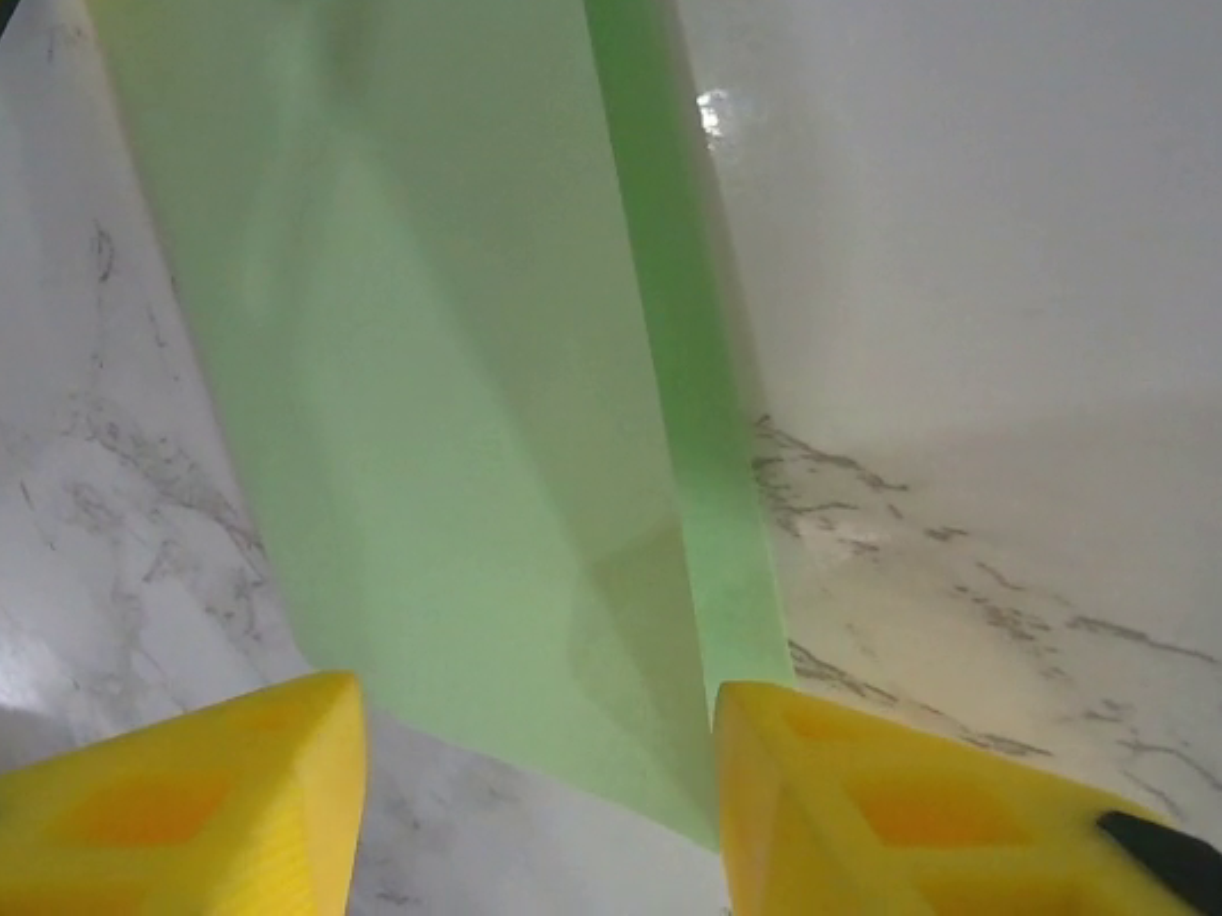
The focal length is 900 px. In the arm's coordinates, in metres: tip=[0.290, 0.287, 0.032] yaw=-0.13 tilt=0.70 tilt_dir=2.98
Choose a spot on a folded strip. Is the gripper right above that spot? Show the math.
Folded strip: pixel (423, 323)
Going straight down, the gripper lands at: (644, 632)
Gap right in the image ≈ -0.035 m
Gap up in the image ≈ 0.031 m
Image right, in the arm's axes = (cos(yaw), sin(yaw)) = (cos(-0.13), sin(-0.13)) = (0.992, -0.130)
Image up, in the arm's axes = (-sin(yaw), cos(yaw)) = (0.130, 0.992)
Move = gap right * image right + gap up * image up = -0.035 * (0.992, -0.130) + 0.031 * (0.130, 0.992) = (-0.031, 0.035) m
Target = tip + move = (0.290, 0.287) + (-0.031, 0.035) = (0.259, 0.322) m
Distance to move = sqrt((-0.031)^2 + 0.035^2) = 0.047 m
Lined up (within 0.02 m)? 0.047 >= 0.02, so no
